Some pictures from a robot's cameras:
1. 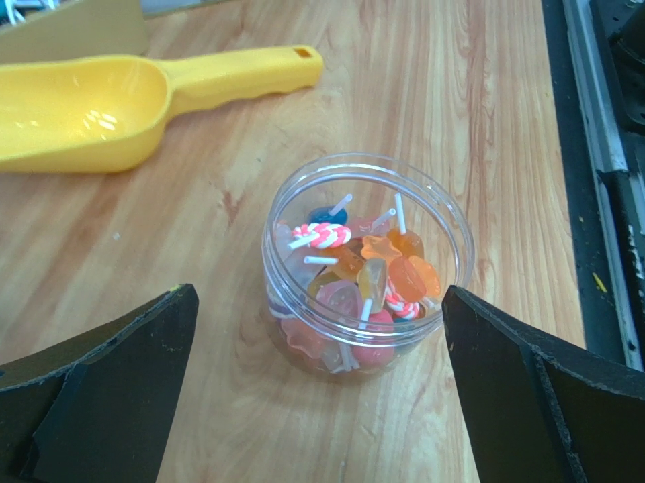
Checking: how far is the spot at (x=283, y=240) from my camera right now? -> 17.9 cm
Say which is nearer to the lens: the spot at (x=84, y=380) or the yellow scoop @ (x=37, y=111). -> the spot at (x=84, y=380)
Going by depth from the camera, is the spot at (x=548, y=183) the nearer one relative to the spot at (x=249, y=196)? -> no
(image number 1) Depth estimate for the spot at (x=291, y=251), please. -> 17.8 cm
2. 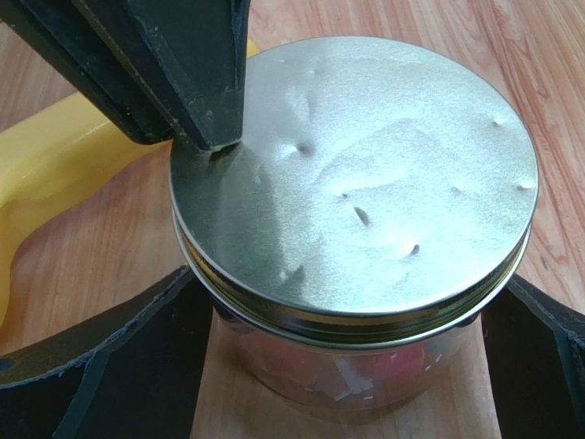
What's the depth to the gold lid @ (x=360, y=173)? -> 10.6 cm
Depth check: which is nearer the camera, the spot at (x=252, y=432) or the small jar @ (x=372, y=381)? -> the small jar @ (x=372, y=381)
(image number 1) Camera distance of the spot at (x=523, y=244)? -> 26.0 cm
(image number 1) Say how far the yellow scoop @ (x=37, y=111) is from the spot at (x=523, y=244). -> 27.2 cm
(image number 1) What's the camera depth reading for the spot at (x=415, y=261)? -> 20.1 cm
